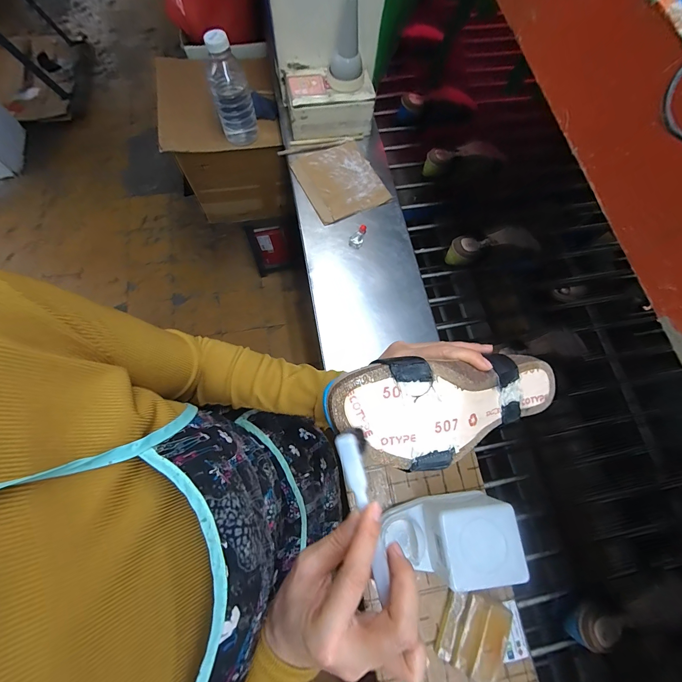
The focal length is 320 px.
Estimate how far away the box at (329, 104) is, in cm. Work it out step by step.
Opposite edges: (283, 99), (375, 99)
Actual span ≈ 21.6 cm
Apparent span = 375 - 283 = 92 px
Distance from the camera = focal length × actual span / apparent span = 320 × 21.6 / 92 = 75.1 cm
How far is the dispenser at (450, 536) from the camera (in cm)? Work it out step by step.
Opposite edges: (372, 563), (522, 542)
Actual span ≈ 22.6 cm
Apparent span = √((522 - 372)² + (563 - 542)²) = 151 px
Distance from the camera = focal length × actual span / apparent span = 320 × 22.6 / 151 = 47.9 cm
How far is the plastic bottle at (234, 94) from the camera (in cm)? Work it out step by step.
Opposite edges: (211, 29), (247, 145)
Actual span ≈ 29.9 cm
Apparent span = √((247 - 211)² + (145 - 29)²) = 121 px
Distance from the camera = focal length × actual span / apparent span = 320 × 29.9 / 121 = 79.1 cm
